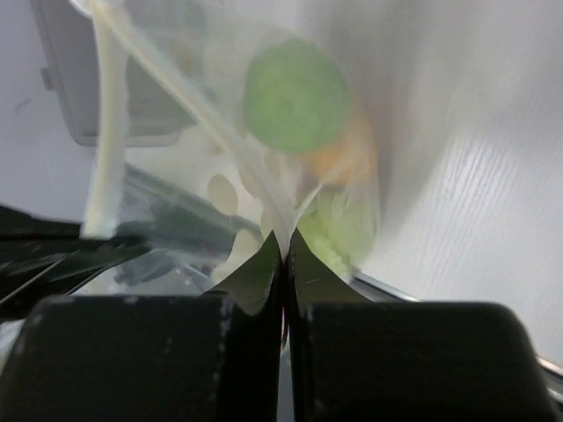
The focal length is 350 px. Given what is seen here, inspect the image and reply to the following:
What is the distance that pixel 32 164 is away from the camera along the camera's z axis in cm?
64.6

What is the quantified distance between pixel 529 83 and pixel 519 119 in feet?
0.092

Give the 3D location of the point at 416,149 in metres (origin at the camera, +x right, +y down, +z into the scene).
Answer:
(0.130, -0.064, 0.339)

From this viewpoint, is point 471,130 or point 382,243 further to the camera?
point 382,243

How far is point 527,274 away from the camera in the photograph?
31.4cm

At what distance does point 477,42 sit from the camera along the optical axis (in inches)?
11.17

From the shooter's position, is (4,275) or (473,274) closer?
(4,275)

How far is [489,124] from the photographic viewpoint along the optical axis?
0.296 meters

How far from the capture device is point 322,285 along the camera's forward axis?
88mm

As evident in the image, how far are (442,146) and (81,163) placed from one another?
2.309ft

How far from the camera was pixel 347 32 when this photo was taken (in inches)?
13.54

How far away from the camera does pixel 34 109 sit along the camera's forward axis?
0.615 metres

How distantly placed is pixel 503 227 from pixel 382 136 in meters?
0.143

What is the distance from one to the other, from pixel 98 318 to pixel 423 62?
13.66 inches

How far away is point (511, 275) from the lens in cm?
32.2

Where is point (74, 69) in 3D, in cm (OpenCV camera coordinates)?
(-35.0, -23.9, 56.3)

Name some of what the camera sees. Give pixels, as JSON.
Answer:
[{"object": "round green fruit", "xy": [295, 93]}, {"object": "yellow-green pear", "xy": [345, 224]}, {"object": "zipper strip", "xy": [104, 132]}]

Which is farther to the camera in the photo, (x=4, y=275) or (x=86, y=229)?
(x=86, y=229)
